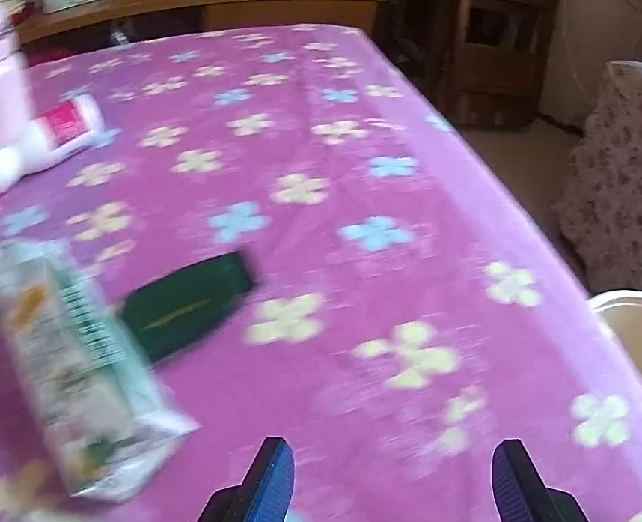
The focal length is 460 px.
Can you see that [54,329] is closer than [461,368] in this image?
Yes

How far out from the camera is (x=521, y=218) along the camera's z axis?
0.344m

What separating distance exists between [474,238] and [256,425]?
203 mm

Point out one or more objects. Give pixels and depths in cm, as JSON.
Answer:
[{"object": "table", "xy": [444, 166], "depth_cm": 39.0}, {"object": "red label", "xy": [63, 122], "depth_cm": 35.2}, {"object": "dark green flat packet", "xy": [189, 312], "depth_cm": 22.3}]

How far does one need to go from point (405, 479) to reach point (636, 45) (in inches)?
68.53

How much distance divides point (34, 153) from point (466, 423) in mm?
399

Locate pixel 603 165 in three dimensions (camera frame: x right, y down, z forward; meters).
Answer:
(0.586, -0.229, 0.838)

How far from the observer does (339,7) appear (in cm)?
131.2

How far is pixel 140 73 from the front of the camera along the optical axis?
1.763ft

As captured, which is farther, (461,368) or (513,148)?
(513,148)

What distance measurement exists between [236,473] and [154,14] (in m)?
1.485

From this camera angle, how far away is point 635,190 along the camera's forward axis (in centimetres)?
74.7

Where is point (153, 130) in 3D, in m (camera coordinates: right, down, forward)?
(-0.164, -0.130, 0.416)

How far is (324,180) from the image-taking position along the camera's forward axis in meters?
0.358

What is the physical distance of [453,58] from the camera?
50.29 inches

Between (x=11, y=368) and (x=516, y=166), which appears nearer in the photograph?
(x=11, y=368)

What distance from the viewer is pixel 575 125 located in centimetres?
149.1

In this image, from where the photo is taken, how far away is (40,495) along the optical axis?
0.171m
